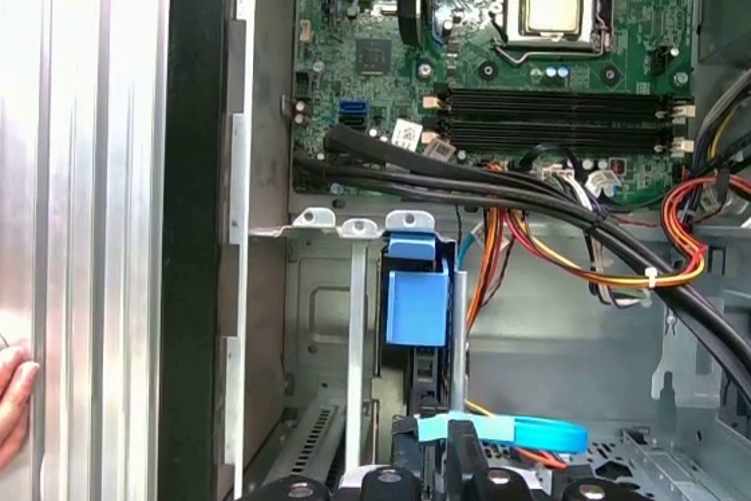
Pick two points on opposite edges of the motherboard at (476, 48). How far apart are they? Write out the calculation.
Actual span ≈ 24.6 cm
Endpoints: (296, 43), (691, 54)
Span in pixels = √((691 - 296)² + (54 - 43)²) = 395 px
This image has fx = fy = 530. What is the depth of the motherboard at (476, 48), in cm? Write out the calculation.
Distance from the camera = focal length × actual span / span in pixels = 530 × 24.6 / 395 = 33.0 cm
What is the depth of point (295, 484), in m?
0.106
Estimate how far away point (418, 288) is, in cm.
18.9
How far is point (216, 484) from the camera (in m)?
0.179
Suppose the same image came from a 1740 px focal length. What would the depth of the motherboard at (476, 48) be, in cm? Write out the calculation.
Distance from the camera = focal length × actual span / span in pixels = 1740 × 24.6 / 395 = 108.4 cm
